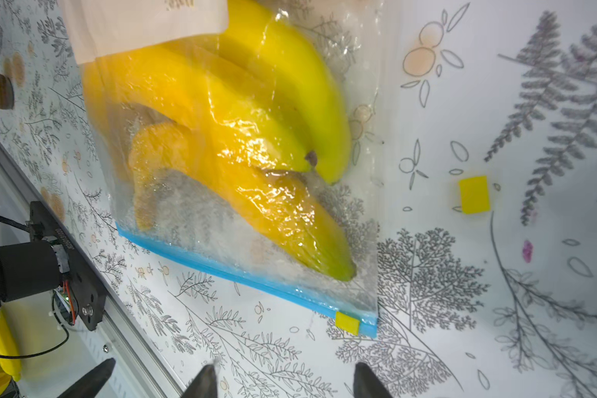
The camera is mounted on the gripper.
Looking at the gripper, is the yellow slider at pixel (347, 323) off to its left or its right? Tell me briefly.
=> My answer: right.
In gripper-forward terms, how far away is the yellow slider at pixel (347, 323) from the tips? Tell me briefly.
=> Roughly 4.3 cm ahead of the tips.
